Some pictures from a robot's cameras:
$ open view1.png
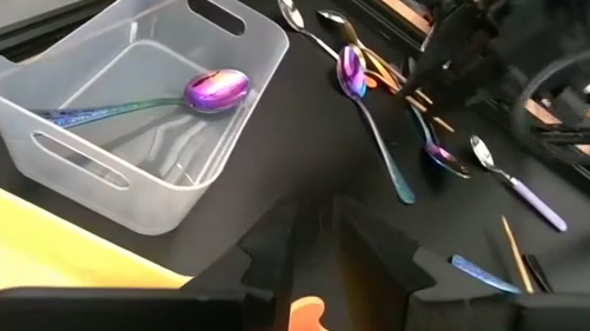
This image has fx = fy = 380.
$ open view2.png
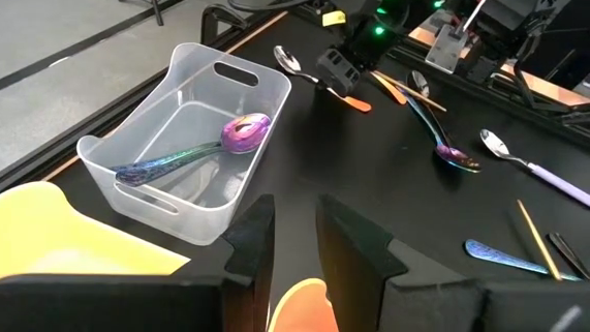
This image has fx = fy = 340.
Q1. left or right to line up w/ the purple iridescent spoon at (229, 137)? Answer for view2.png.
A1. Left.

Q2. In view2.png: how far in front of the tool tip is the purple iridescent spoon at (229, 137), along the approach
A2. 10.1 in.

